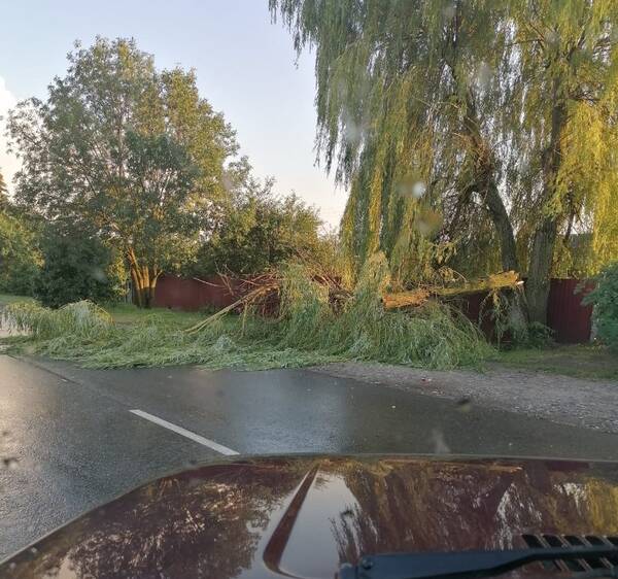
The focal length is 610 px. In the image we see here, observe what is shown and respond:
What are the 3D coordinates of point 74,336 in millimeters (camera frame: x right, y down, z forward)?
(-5336, 1067, 13992)

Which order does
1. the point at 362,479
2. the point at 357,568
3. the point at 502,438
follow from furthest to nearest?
the point at 502,438, the point at 362,479, the point at 357,568

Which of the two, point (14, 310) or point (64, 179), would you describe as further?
point (64, 179)

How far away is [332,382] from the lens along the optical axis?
10055 millimetres

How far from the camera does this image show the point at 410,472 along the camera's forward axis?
8.83 ft

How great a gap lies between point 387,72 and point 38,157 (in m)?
20.1

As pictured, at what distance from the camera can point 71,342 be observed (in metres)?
13.7

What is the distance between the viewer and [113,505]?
2.42 m

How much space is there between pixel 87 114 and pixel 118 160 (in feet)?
8.52

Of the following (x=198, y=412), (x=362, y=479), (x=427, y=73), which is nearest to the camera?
(x=362, y=479)

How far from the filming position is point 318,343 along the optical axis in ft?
42.7

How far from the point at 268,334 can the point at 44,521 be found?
9.74 meters

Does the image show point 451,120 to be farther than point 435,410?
Yes

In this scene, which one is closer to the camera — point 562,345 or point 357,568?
point 357,568

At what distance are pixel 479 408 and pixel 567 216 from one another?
27.6 feet

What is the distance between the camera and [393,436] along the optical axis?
260 inches

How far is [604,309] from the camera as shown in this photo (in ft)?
35.7

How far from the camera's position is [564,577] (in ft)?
5.24

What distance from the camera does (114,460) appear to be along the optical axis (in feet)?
18.5

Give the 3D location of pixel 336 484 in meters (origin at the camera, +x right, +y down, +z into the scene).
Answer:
(0.11, 0.78, 2.46)

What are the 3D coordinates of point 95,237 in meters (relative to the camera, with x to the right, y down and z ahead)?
(-9.70, -2.36, 27.89)

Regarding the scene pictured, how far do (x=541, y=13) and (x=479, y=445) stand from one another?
1038 centimetres

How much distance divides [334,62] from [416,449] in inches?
424
